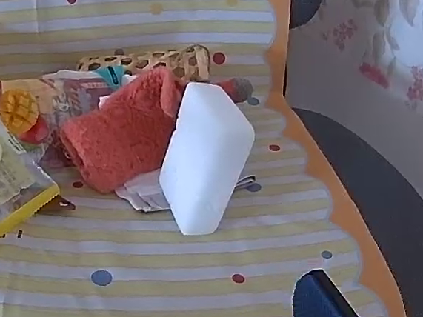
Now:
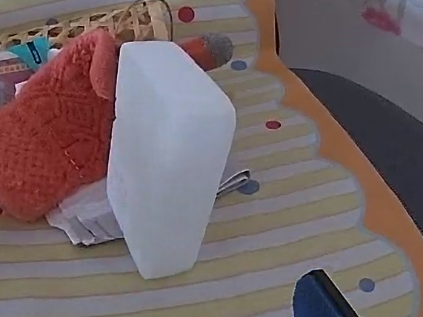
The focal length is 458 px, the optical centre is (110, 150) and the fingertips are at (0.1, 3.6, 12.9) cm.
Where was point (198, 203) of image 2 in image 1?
[222, 194]
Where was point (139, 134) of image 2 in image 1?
[191, 146]
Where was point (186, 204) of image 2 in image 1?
[215, 194]
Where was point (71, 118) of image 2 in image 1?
[138, 125]
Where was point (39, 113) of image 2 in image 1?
[118, 120]
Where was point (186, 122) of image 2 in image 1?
[222, 142]
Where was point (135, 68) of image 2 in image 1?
[193, 100]
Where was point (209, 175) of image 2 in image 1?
[231, 178]
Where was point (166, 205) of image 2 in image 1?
[203, 193]
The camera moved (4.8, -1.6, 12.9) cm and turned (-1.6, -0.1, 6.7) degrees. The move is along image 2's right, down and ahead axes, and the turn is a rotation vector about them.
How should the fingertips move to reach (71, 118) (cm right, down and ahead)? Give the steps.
Match in image 1: (138, 125)
Lens distortion: small
Corrected for the turn = (138, 125) rotated by (1.6, 0.1, -6.7) degrees = (135, 109)
Parallax in x = 135 − 71 = 64 px
Pixels from centre = 135 − 110 = 25 px
Depth = (focal length × move right − pixels from centre × move ahead) ÷ parallax = (458 × 4.8 − 25 × 12.9) ÷ 64 = (2198.4 − 322.5) ÷ 64 = 1875.9 ÷ 64 = 29.3 cm
Right of the camera = (x − centre x) × depth ÷ focal length = (71 − 110) × 29.3 ÷ 458 = -2.5 cm
Down from the camera = (y − centre y) × depth ÷ focal length = (118 − 150) × 29.3 ÷ 458 = -2.0 cm
Offset = (right, down, depth) − fingertips = (-2.5, -2.0, 29.3) − (0.1, 3.6, 12.9) = (-2.6, -5.6, 16.4) cm
Between the fingers? no
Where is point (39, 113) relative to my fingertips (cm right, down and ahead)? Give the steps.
Match in image 1: (118, 120)
Lens distortion: small
Corrected for the turn = (118, 120) rotated by (1.6, 0.1, -6.7) degrees = (115, 106)
Parallax in x = 115 − 39 = 76 px
Pixels from centre = 115 − 110 = 5 px
Depth = (focal length × move right − pixels from centre × move ahead) ÷ parallax = (458 × 4.8 − 5 × 12.9) ÷ 76 = (2198.4 − 64.5) ÷ 76 = 2133.9 ÷ 76 = 28.1 cm
Right of the camera = (x − centre x) × depth ÷ focal length = (39 − 110) × 28.1 ÷ 458 = -4.4 cm
Down from the camera = (y − centre y) × depth ÷ focal length = (113 − 150) × 28.1 ÷ 458 = -2.3 cm
Offset = (right, down, depth) − fingertips = (-4.4, -2.3, 28.1) − (0.1, 3.6, 12.9) = (-4.5, -5.9, 15.2) cm
Between the fingers? no
